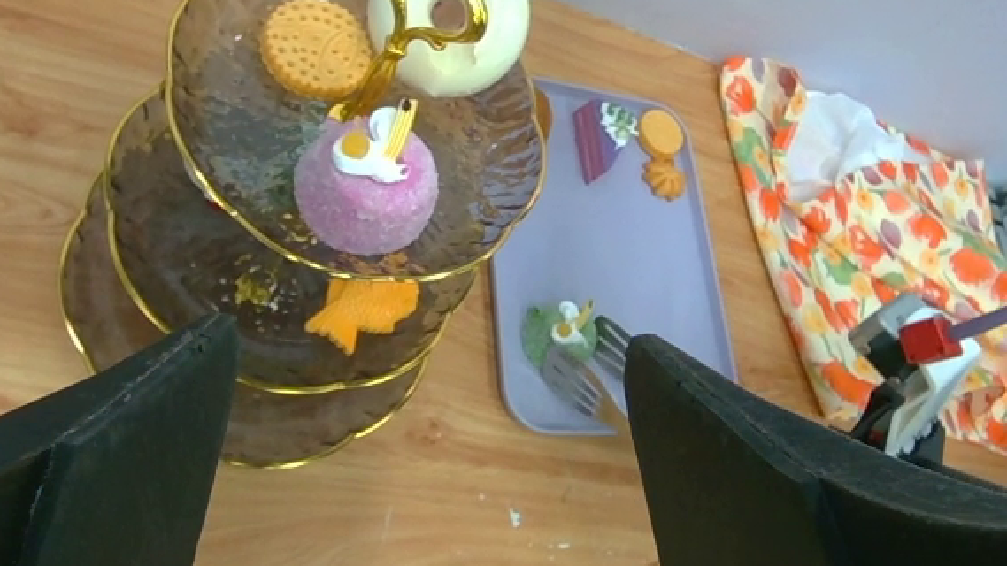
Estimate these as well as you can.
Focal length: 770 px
Pushing the orange biscuit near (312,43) from its left side in the image, would it travel toward the edge or the middle of the photo? The middle.
A puck slides from the orange biscuit horizontally toward the right border of the image. Will it go over the image's central vertical line? Yes.
